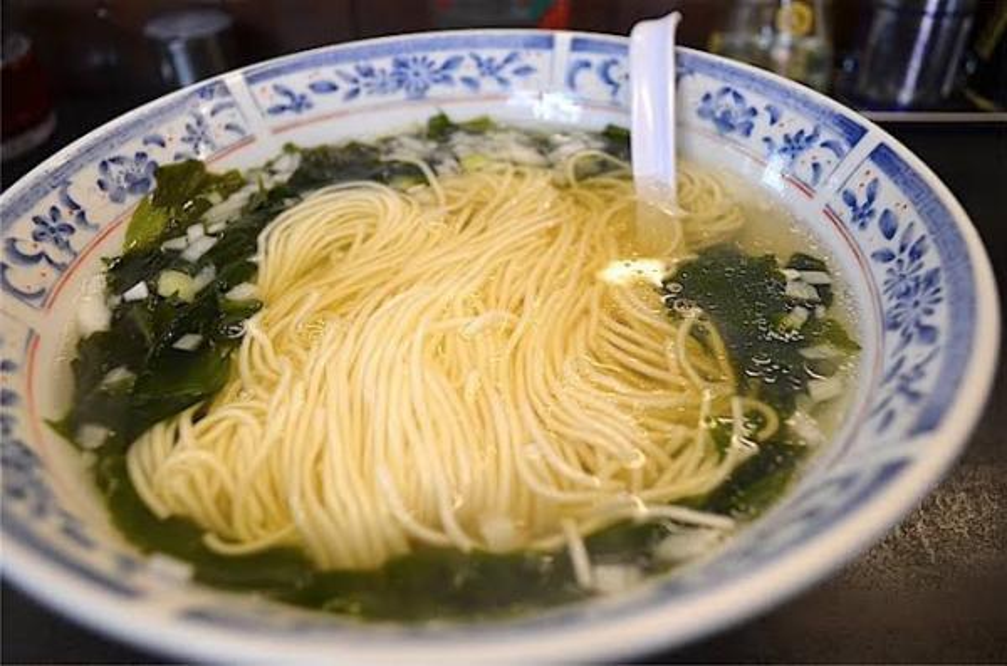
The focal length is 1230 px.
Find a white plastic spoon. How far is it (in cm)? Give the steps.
Location: (653, 130)
Edges: (653, 20), (655, 254)
Span in pixels = √((655 - 653)² + (254 - 20)²) = 234 px
Actual span ≈ 6.5 cm
Depth = focal length × actual span / span in pixels = 1230 × 6.5 / 234 = 34.2 cm
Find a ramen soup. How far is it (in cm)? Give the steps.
Location: (450, 369)
Edges: (74, 390), (853, 349)
Span in pixels = √((853 - 74)² + (390 - 349)²) = 780 px
Actual span ≈ 18.2 cm
Depth = focal length × actual span / span in pixels = 1230 × 18.2 / 780 = 28.7 cm
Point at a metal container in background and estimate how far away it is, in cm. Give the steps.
Location: (192, 44)
Edges: (155, 47), (232, 39)
Span in pixels = √((232 - 155)² + (47 - 39)²) = 77 px
Actual span ≈ 2.6 cm
Depth = focal length × actual span / span in pixels = 1230 × 2.6 / 77 = 41.5 cm
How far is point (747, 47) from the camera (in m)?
0.424
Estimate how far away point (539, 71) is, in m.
0.366
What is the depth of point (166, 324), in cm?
30.2
